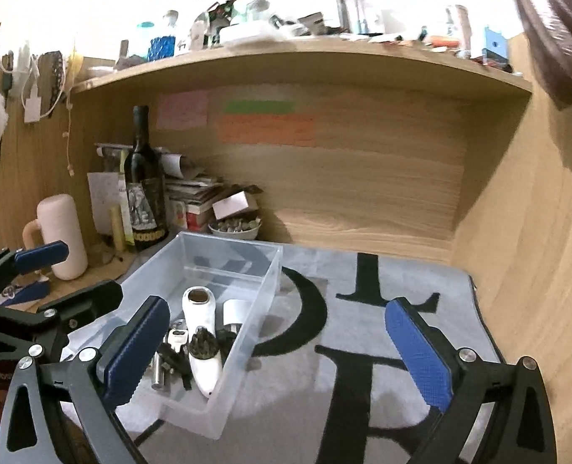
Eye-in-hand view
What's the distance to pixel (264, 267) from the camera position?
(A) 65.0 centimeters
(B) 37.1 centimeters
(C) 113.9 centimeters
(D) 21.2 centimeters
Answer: (B) 37.1 centimeters
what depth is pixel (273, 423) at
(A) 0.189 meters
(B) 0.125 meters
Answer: (A) 0.189 meters
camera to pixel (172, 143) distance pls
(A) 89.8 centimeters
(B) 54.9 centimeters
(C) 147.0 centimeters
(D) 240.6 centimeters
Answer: (B) 54.9 centimeters
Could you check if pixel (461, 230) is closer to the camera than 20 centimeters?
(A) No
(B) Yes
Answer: (A) No
